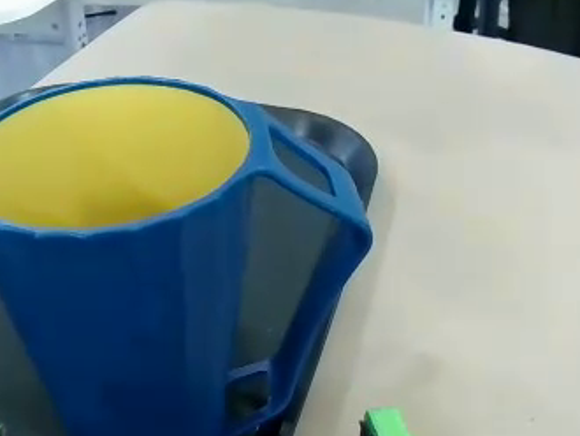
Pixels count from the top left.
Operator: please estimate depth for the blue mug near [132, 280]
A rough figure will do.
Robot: approximately 13cm
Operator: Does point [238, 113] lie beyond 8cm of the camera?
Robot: yes
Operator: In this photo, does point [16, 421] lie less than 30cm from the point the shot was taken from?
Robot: yes
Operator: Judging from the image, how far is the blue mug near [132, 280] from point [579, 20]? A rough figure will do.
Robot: approximately 150cm
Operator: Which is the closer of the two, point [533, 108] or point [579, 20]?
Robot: point [533, 108]
